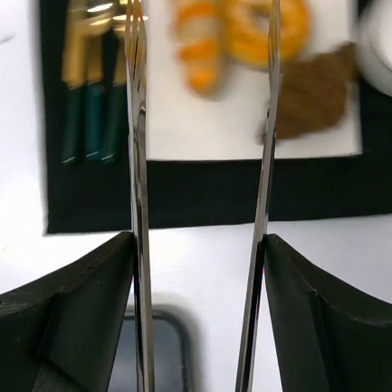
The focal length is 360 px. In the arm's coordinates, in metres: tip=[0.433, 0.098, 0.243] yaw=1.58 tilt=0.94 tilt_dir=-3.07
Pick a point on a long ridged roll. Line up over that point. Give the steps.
Long ridged roll: at (201, 35)
Where the gripper would land: (225, 228)
Offset right in the image ≈ -0.017 m
Offset up in the image ≈ 0.170 m
Image right, in the arm's axes = (cos(yaw), sin(yaw)) = (cos(1.58), sin(1.58)) = (-0.009, 1.000)
Image up, in the arm's axes = (-sin(yaw), cos(yaw)) = (-1.000, -0.009)
Move = offset right × image right + offset up × image up = -0.017 × (-0.009, 1.000) + 0.170 × (-1.000, -0.009) = (-0.170, -0.019) m
Goal = tip + move = (0.433, 0.098) + (-0.170, -0.019) = (0.263, 0.079) m
Length of the move = √((-0.170)² + (-0.019)²) = 0.171 m
Lined up before the move (within 0.02 m)? 0.171 ≥ 0.02, so no
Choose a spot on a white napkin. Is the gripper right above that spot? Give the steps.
White napkin: at (186, 127)
Where the gripper would land: (225, 228)
Offset right in the image ≈ -0.038 m
Offset up in the image ≈ 0.101 m
Image right, in the arm's axes = (cos(yaw), sin(yaw)) = (cos(1.58), sin(1.58)) = (-0.009, 1.000)
Image up, in the arm's axes = (-sin(yaw), cos(yaw)) = (-1.000, -0.009)
Move = offset right × image right + offset up × image up = -0.038 × (-0.009, 1.000) + 0.101 × (-1.000, -0.009) = (-0.101, -0.039) m
Goal = tip + move = (0.433, 0.098) + (-0.101, -0.039) = (0.332, 0.059) m
Length of the move = √((-0.101)² + (-0.039)²) = 0.108 m
Lined up (within 0.02 m)? 0.108 ≥ 0.02, so no
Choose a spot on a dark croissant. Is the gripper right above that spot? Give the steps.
Dark croissant: at (312, 93)
Where the gripper would land: (225, 228)
Offset right in the image ≈ 0.081 m
Offset up in the image ≈ 0.122 m
Image right, in the arm's axes = (cos(yaw), sin(yaw)) = (cos(1.58), sin(1.58)) = (-0.009, 1.000)
Image up, in the arm's axes = (-sin(yaw), cos(yaw)) = (-1.000, -0.009)
Move = offset right × image right + offset up × image up = 0.081 × (-0.009, 1.000) + 0.122 × (-1.000, -0.009) = (-0.123, 0.080) m
Goal = tip + move = (0.433, 0.098) + (-0.123, 0.080) = (0.310, 0.178) m
Length of the move = √((-0.123)² + 0.080²) = 0.147 m
Lined up (within 0.02 m)? 0.147 ≥ 0.02, so no
